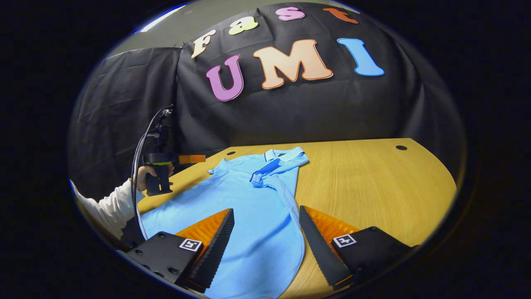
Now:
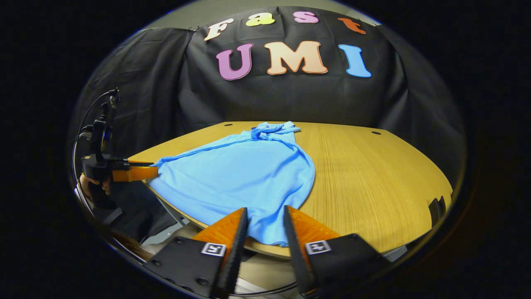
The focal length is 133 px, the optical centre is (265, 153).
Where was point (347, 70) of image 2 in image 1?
[356, 70]
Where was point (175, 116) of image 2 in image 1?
[179, 145]
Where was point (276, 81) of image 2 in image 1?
[275, 96]
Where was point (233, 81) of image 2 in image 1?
[229, 101]
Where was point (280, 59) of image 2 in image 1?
[274, 67]
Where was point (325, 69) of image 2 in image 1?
[329, 73]
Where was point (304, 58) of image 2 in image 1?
[301, 62]
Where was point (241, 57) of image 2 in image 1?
[231, 73]
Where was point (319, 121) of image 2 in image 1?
[334, 139]
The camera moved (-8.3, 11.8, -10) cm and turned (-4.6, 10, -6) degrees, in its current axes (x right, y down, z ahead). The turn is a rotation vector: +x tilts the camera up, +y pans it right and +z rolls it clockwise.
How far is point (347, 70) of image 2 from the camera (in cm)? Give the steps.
Same point in image 1: (356, 70)
Lens distortion: too large to triangulate
Estimated depth: about 51.5 cm
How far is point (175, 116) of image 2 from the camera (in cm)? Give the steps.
Same point in image 1: (179, 145)
Lens distortion: too large to triangulate
Estimated depth: about 87.6 cm
